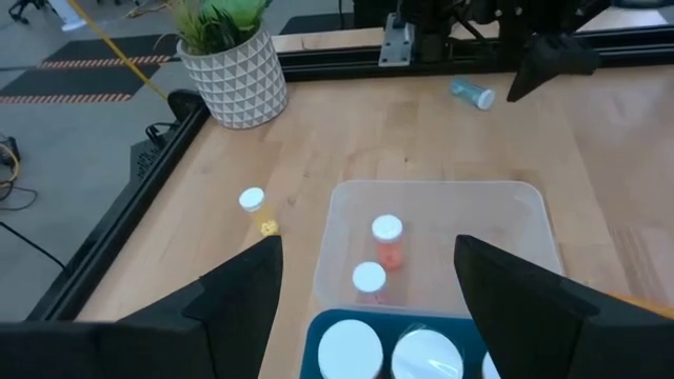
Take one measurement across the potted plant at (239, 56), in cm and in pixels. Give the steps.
Actual size ≈ 12.2 cm
Endpoints: (187, 70), (273, 48)
Size in pixels = sqrt((273 - 187)^2 + (70 - 48)^2) = 89 px
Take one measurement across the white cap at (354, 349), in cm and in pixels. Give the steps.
Actual size ≈ 4.3 cm
Endpoints: (318, 349), (381, 349)
Size in pixels = 381 - 318 = 63 px
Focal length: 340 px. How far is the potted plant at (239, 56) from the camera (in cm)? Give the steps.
Depth = focal length * actual size / size in pixels = 340 * 12.2 / 89 = 46.6 cm
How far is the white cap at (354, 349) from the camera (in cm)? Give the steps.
Depth = focal length * actual size / size in pixels = 340 * 4.3 / 63 = 23.2 cm
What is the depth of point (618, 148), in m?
0.389
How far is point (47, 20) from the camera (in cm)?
393.6
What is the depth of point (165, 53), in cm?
283.4
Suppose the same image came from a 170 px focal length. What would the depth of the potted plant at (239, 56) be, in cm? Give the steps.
Depth = focal length * actual size / size in pixels = 170 * 12.2 / 89 = 23.3 cm
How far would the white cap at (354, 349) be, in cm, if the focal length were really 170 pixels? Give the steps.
Depth = focal length * actual size / size in pixels = 170 * 4.3 / 63 = 11.6 cm
